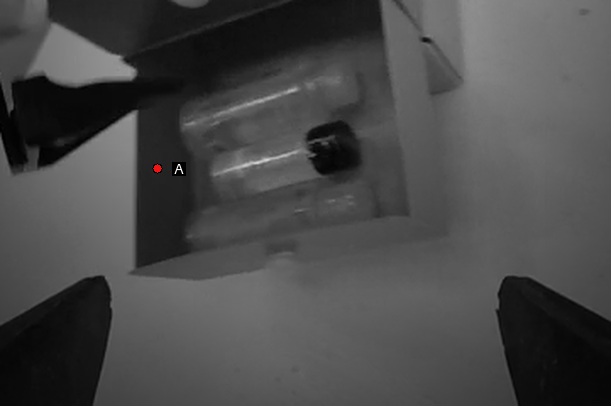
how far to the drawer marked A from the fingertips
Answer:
about 30.9 centimeters
